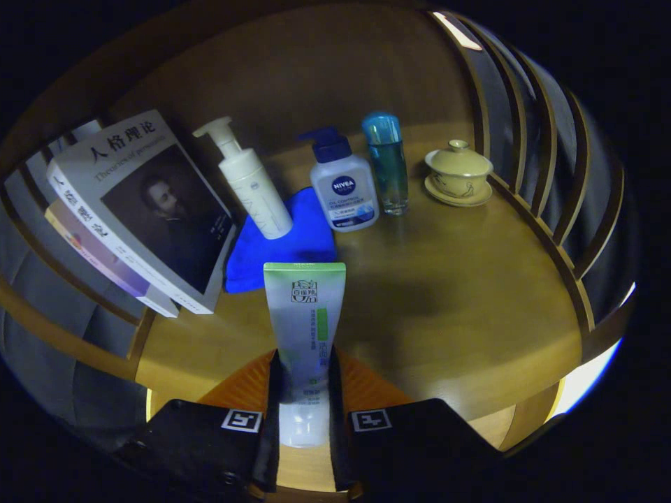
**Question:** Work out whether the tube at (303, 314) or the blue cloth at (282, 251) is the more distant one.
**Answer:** The blue cloth, it's more distant.

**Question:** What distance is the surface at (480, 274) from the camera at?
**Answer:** Close to 19.1 centimetres.

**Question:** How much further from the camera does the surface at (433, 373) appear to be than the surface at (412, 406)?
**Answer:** My estimate is 7.8 centimetres.

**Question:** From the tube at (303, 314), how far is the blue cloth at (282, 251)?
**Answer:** Roughly 14.3 centimetres in a straight line.

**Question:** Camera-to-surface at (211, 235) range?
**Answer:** Roughly 25.9 centimetres.

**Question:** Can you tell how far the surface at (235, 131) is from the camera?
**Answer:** Around 25.4 centimetres.

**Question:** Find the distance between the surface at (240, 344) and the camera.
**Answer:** Approximately 19.9 centimetres.

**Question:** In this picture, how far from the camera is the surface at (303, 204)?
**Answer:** The depth is 31.4 centimetres.

